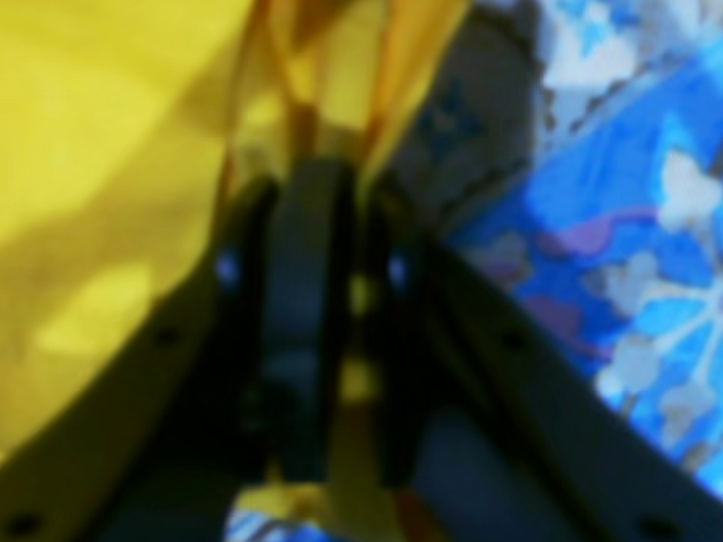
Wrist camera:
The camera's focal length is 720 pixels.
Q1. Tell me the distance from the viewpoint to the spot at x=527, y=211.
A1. approximately 0.118 metres

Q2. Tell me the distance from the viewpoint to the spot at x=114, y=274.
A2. approximately 0.110 metres

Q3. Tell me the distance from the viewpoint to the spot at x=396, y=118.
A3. approximately 0.102 metres

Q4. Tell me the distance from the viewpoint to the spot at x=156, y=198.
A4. approximately 0.107 metres

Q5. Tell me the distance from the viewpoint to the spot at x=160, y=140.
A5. approximately 0.104 metres

